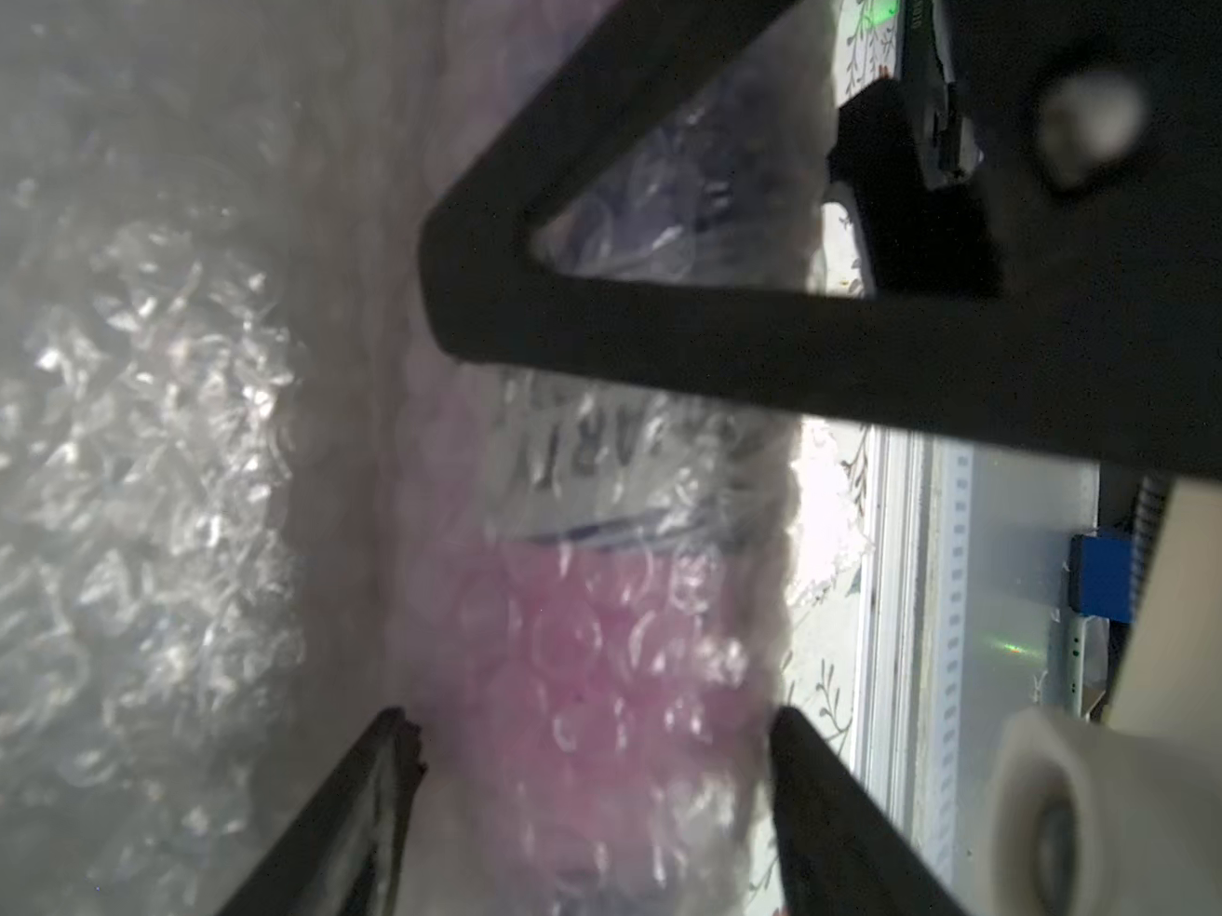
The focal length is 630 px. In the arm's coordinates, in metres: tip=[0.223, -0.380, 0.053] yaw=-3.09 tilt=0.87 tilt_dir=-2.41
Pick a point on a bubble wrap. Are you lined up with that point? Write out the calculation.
Bubble wrap: at (60, 60)
Where the gripper would land if lowered straight down: (585, 738)
Offset right in the picture ≈ -0.060 m
Offset up in the picture ≈ 0.089 m
Picture right, in the arm's axes = (cos(yaw), sin(yaw)) = (cos(-3.09), sin(-3.09)) = (-0.999, -0.052)
Picture up, in the arm's axes = (-sin(yaw), cos(yaw)) = (0.052, -0.999)
Move = offset right * picture right + offset up * picture up = -0.060 * (-0.999, -0.052) + 0.089 * (0.052, -0.999) = (0.065, -0.086) m
New position = tip + move = (0.223, -0.380) + (0.065, -0.086) = (0.288, -0.466) m
Distance to move = sqrt(0.065^2 + (-0.086)^2) = 0.108 m
Lined up (within 0.02 m)? 0.108 >= 0.02, so no
